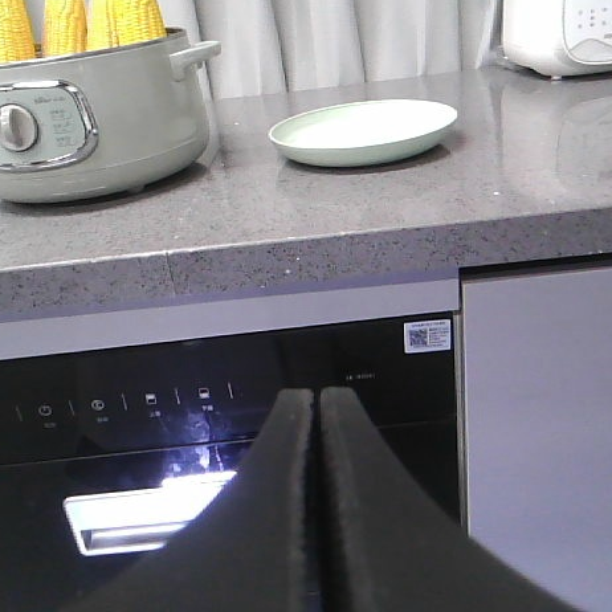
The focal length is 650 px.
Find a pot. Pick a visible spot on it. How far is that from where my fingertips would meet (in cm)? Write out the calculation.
Where the fingertips would meet: at (318, 437), depth: about 12.0 cm
Pot: at (107, 121), depth: about 58.4 cm
Forward = object depth - fingertip depth = 58.4 - 12.0 = 46.4 cm
Right of the fingertips: about -18.6 cm
Down from the fingertips: about -16.6 cm
Distance = sqrt(forward^2 + right^2 + down^2) = sqrt(46.4^2 + (-18.6)^2 + (-16.6)^2) = 52.7 cm
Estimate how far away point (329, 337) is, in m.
0.552
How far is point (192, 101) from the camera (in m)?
0.658
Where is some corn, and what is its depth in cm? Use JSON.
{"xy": [4, 19], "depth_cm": 67.2}
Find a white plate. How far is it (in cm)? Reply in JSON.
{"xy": [378, 131], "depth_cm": 73.3}
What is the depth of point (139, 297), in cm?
51.8
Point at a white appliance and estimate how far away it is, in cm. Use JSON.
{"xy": [570, 25], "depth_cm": 83.4}
